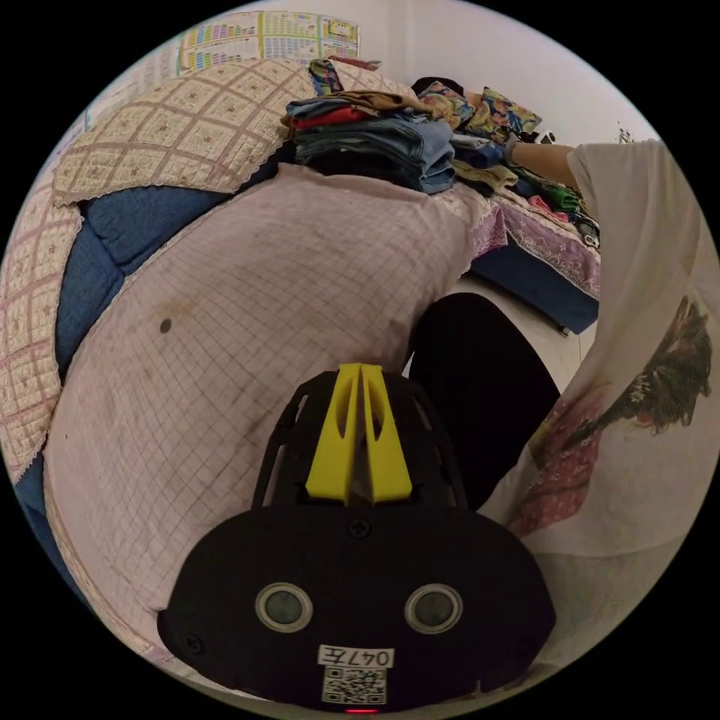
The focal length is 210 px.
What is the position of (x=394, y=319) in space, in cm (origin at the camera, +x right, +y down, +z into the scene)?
(4.7, -6.9, 30.1)

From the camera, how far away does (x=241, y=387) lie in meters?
0.211

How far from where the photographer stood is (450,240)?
0.405 metres

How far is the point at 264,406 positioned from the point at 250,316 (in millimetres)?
127

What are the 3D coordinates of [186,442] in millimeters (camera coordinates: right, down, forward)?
(-196, 84, 176)

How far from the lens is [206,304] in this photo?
262 mm

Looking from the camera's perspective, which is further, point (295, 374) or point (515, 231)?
point (515, 231)

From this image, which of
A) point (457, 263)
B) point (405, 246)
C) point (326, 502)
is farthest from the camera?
point (457, 263)

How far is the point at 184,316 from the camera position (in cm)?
25.3

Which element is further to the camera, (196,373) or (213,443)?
(196,373)

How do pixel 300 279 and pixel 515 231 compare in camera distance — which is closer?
pixel 300 279

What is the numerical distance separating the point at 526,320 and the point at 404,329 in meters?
1.182

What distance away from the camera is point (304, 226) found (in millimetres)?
367

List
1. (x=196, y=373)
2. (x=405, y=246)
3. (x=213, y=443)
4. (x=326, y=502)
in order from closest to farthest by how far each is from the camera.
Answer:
(x=326, y=502) < (x=213, y=443) < (x=196, y=373) < (x=405, y=246)

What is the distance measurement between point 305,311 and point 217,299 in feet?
0.485

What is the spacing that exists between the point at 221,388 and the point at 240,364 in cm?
3.6

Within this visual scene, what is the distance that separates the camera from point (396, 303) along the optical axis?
307mm

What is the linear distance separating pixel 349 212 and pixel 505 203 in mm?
785

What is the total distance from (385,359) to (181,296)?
362 millimetres

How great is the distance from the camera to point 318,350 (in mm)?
249

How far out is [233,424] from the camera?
194 millimetres

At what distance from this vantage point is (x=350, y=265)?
31.7 cm

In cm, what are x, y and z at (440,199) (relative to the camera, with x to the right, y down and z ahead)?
(22.8, -48.8, 47.6)
